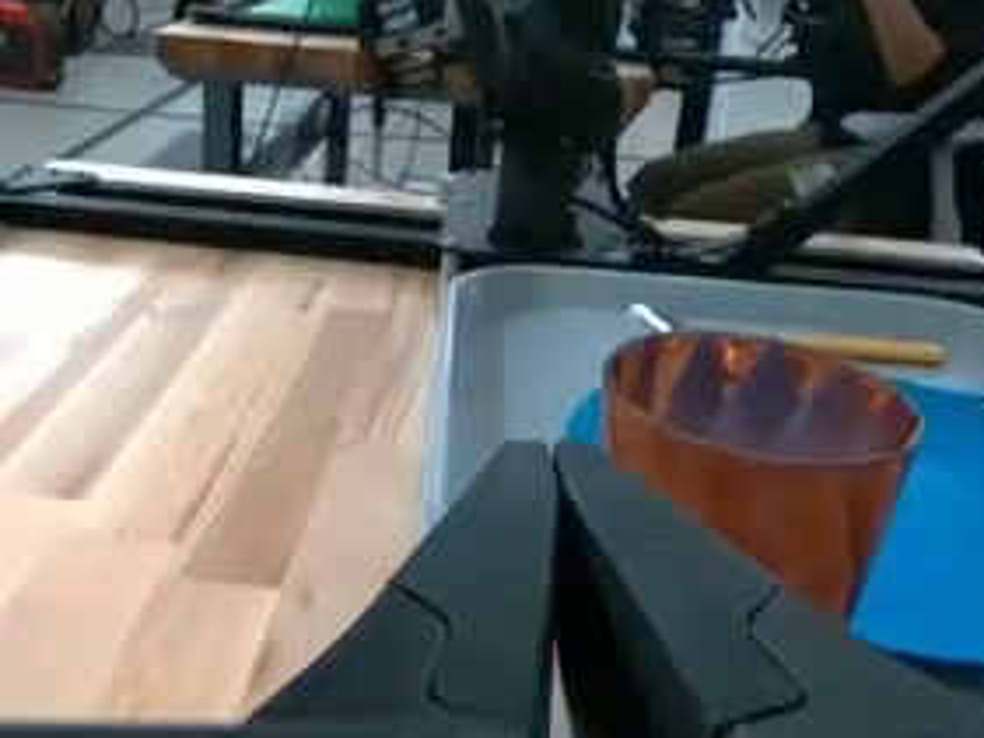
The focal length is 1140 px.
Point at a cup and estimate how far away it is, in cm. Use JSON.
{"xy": [765, 424], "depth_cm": 36.4}
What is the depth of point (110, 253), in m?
0.753
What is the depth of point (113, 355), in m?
0.604
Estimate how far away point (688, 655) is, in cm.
6.6
